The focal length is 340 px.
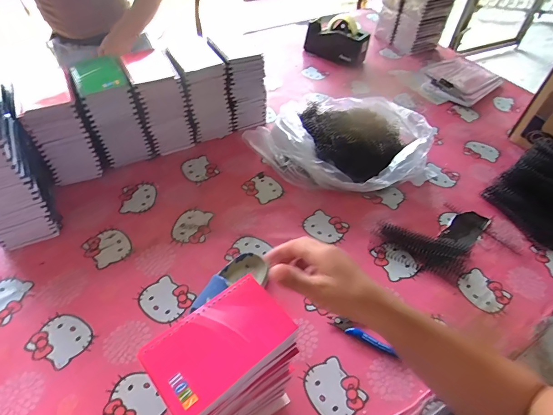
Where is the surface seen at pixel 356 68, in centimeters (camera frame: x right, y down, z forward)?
(25.6, -44.8, 110.3)

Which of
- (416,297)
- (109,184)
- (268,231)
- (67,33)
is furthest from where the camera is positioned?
(67,33)

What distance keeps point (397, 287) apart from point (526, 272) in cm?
24.6

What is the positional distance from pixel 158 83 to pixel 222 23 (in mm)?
1360

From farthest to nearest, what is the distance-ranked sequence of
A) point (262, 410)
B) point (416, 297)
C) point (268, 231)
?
point (268, 231) → point (416, 297) → point (262, 410)

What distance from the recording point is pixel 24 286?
1.861 feet

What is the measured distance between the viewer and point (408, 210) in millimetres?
719

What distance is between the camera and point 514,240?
0.666m

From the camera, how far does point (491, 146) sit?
0.873m

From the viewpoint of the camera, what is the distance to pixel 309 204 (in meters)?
0.703

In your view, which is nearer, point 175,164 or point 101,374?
point 101,374

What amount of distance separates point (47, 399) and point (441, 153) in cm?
89.7

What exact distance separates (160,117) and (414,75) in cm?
75.3

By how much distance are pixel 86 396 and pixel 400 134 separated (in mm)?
769

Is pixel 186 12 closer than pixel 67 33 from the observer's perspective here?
No

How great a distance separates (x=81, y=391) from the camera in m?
0.471

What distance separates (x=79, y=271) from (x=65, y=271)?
2.3 cm

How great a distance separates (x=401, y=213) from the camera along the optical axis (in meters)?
0.710

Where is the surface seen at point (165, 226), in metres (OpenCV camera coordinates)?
(-0.215, 0.037, 0.661)

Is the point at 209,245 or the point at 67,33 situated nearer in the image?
the point at 209,245

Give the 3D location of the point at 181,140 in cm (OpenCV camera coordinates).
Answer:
(-22.1, -15.6, 79.6)

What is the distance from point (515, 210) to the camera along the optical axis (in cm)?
71.8

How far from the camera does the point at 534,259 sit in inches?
25.32
